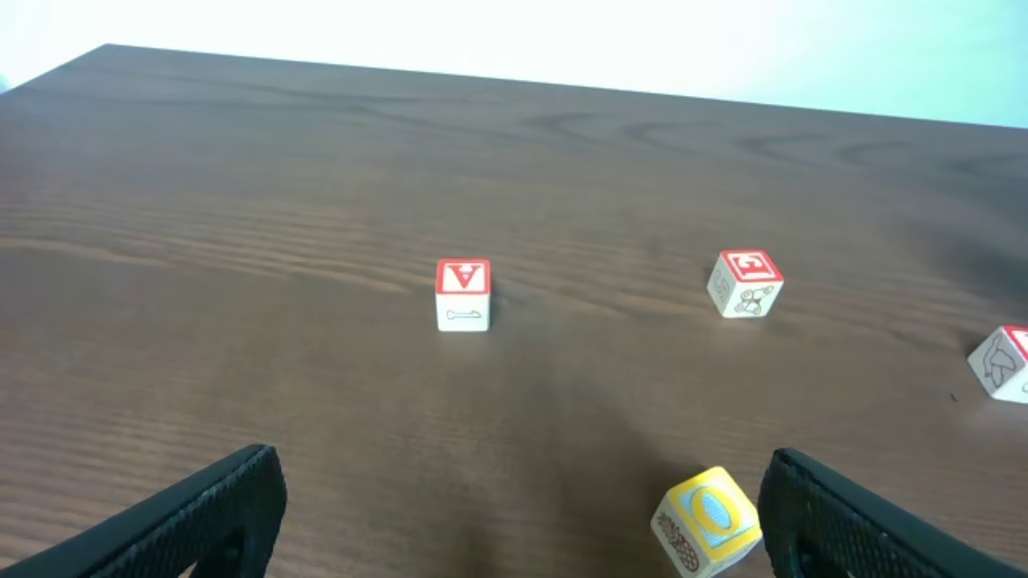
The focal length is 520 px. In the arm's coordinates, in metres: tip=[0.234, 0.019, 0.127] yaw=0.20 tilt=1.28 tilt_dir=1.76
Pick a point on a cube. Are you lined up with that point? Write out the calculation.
Cube: at (461, 275)
Going straight down, the gripper lands: below the picture
Offset right in the picture ≈ -0.026 m
Offset up in the picture ≈ 0.177 m
Picture right, in the arm's axes = (cos(yaw), sin(yaw)) = (cos(0.20), sin(0.20)) = (0.980, 0.199)
Picture up, in the arm's axes = (-sin(yaw), cos(yaw)) = (-0.199, 0.980)
Move = offset right * picture right + offset up * picture up = -0.026 * (0.980, 0.199) + 0.177 * (-0.199, 0.980) = (-0.061, 0.168) m
New position = tip + move = (0.234, 0.019) + (-0.061, 0.168) = (0.173, 0.187) m
Length of the move = sqrt((-0.061)^2 + 0.168^2) = 0.179 m
Lined up (within 0.02 m)? 0.179 >= 0.02, so no
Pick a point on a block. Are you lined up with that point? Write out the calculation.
Block: at (704, 522)
Going straight down, the gripper lands: below the picture
Offset right in the picture ≈ 0.080 m
Offset up in the picture ≈ 0.041 m
Picture right, in the arm's axes = (cos(yaw), sin(yaw)) = (cos(0.20), sin(0.20)) = (0.980, 0.199)
Picture up, in the arm's axes = (-sin(yaw), cos(yaw)) = (-0.199, 0.980)
Move = offset right * picture right + offset up * picture up = 0.080 * (0.980, 0.199) + 0.041 * (-0.199, 0.980) = (0.070, 0.056) m
New position = tip + move = (0.234, 0.019) + (0.070, 0.056) = (0.304, 0.075) m
Length of the move = sqrt(0.070^2 + 0.056^2) = 0.090 m
Lined up (within 0.02 m)? 0.090 >= 0.02, so no
